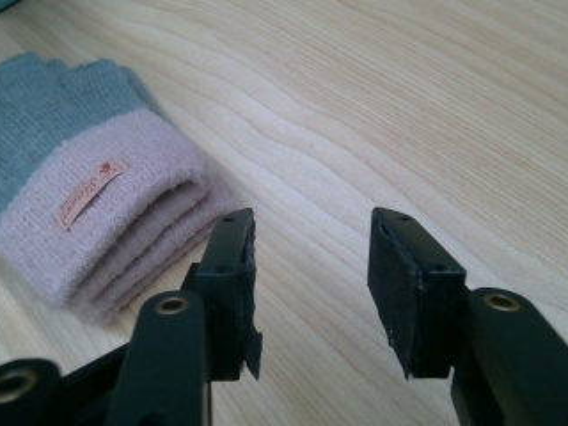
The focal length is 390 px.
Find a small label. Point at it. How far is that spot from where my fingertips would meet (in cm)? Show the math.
Where the fingertips would meet: pixel (310, 235), depth ~ 11.2 cm
Small label: pixel (112, 167), depth ~ 14.6 cm
Forward = object depth - fingertip depth = 14.6 - 11.2 = 3.4 cm
Right of the fingertips ~ -7.2 cm
Down from the fingertips ~ -2.4 cm
Total distance = sqrt(forward**2 + right**2 + down**2) = sqrt(3.4**2 + (-7.2)**2 + (-2.4)**2) = 8.3 cm
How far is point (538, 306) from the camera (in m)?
0.152
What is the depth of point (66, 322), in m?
0.157
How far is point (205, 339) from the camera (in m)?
0.062
